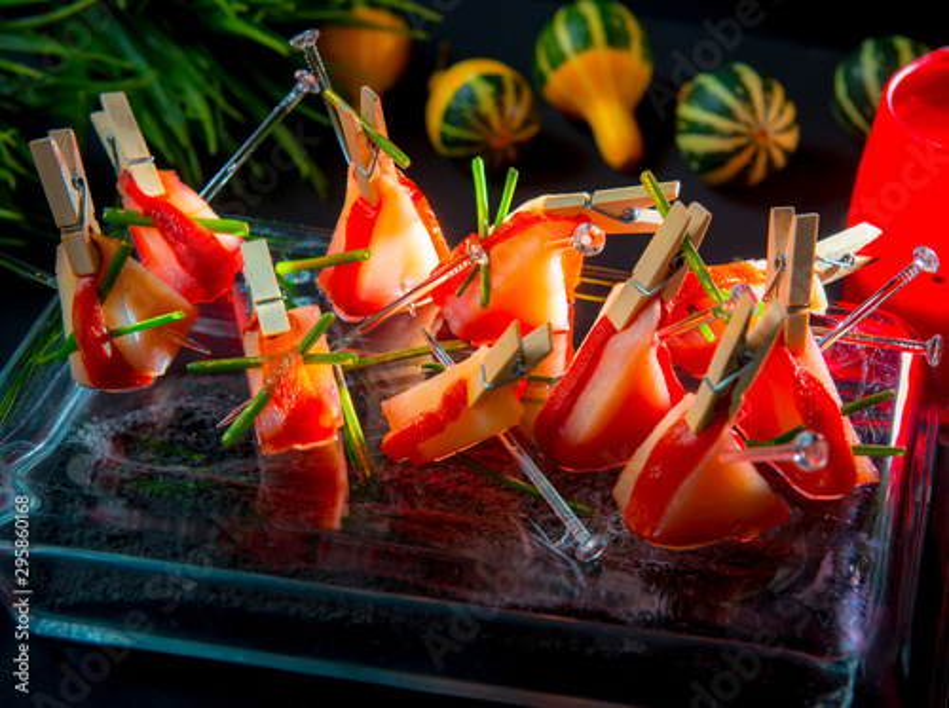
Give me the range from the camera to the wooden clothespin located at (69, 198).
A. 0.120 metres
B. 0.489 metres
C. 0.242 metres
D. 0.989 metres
B. 0.489 metres
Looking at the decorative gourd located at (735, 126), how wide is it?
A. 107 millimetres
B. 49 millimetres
B. 49 millimetres
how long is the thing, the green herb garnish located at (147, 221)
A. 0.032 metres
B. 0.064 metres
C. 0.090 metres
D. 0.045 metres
D. 0.045 metres
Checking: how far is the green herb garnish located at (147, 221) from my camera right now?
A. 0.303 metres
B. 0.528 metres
B. 0.528 metres
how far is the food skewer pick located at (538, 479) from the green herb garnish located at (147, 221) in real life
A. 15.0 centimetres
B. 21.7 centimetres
A. 15.0 centimetres
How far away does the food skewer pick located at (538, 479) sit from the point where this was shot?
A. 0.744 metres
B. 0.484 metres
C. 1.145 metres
B. 0.484 metres
